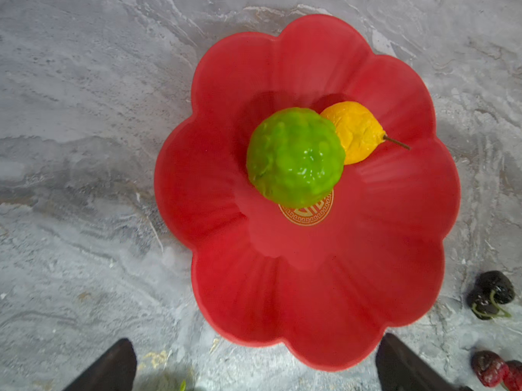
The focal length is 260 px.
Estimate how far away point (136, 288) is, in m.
0.206
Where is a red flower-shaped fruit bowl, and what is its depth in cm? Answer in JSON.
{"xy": [307, 278], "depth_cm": 23.7}
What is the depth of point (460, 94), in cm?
31.0
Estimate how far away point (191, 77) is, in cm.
22.8
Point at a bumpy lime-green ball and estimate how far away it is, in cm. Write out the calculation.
Location: (294, 149)
Edge pixels: (254, 131), (336, 183)
Apparent span = √((336 - 254)² + (183 - 131)²) = 97 px
True span ≈ 7.0 cm
Depth = focal length · true span / apparent span = 260 · 7.0 / 97 = 18.8 cm
